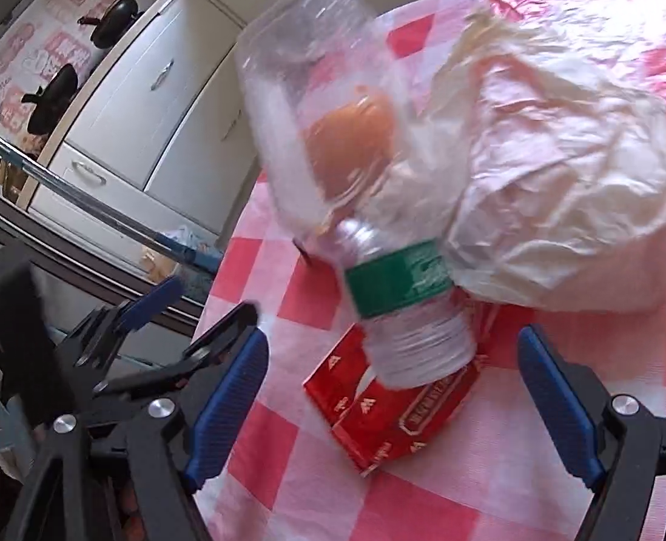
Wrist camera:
<question>What's the camera's distance to the red wrapper @ <400, 417>?</question>
<answer>Depth: 15.3cm.</answer>
<question>The surface at <87, 151> — depth?</question>
<answer>I'd estimate 94.1cm.</answer>
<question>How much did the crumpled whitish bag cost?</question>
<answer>I can't tell its price from a photo.</answer>
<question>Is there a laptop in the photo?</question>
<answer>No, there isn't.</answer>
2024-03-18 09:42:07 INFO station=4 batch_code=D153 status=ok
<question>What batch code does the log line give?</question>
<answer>The batch code is D153.</answer>
<question>Quick one: depth of the bottle @ <356, 205>?</question>
<answer>Maybe 12.5cm.</answer>
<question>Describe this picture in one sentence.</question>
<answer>Two dark gripper fingers with blue pads reach over a table with a red and white checked cloth, where a clear plastic bottle with a green label, a red wrapper and a crumpled whitish bag can be seen, with white cabinets in the background.</answer>
